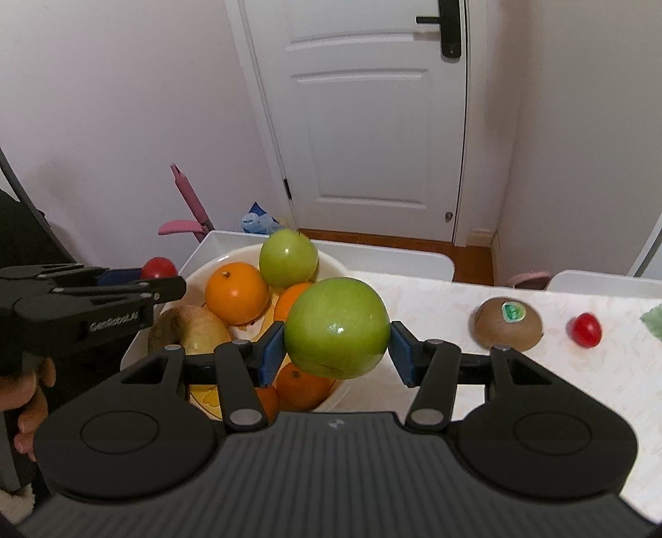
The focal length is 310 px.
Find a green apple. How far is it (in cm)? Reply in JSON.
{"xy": [336, 325], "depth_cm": 11.0}
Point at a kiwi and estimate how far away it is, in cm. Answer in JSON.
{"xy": [507, 322], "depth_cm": 21.1}
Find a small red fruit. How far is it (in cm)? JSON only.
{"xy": [159, 267], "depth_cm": 19.6}
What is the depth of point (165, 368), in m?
0.078
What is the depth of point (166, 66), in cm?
64.6
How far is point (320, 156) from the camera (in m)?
1.197
